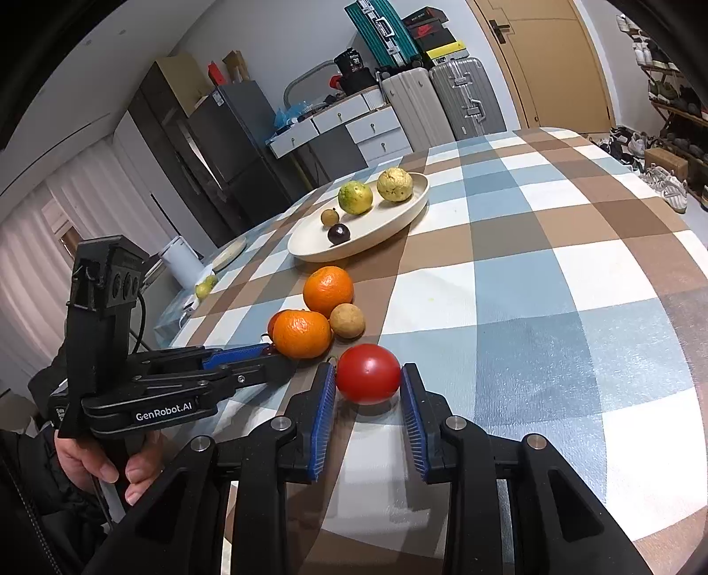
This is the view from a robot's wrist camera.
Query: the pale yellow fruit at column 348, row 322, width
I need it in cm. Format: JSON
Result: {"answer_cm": 2.5}
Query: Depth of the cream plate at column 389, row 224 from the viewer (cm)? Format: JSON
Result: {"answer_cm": 26.0}
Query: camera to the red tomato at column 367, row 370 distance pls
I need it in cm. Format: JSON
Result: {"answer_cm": 11.8}
